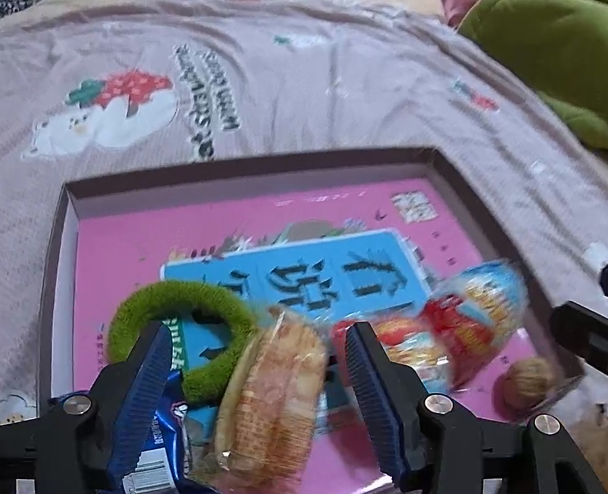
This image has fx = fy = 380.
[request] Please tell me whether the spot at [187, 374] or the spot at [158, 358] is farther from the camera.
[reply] the spot at [187, 374]
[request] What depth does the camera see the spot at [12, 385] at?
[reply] ~6.0 inches
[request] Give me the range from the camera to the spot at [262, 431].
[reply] ~5.9 inches
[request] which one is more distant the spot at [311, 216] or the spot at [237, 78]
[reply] the spot at [237, 78]
